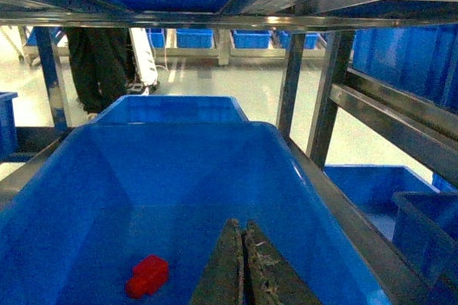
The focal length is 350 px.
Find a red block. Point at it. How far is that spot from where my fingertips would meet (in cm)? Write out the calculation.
Where the fingertips would meet: pixel (239, 231), depth ~ 10.1 cm
Red block: pixel (147, 275), depth ~ 45.1 cm
Forward = object depth - fingertip depth = 45.1 - 10.1 = 35.0 cm
Right of the fingertips ~ -8.7 cm
Down from the fingertips ~ 13.7 cm
Straight-line distance = sqrt(forward**2 + right**2 + down**2) = sqrt(35.0**2 + (-8.7)**2 + 13.7**2) = 38.6 cm
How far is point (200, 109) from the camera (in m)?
1.079
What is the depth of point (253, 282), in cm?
8.3
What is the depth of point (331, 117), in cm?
101.1
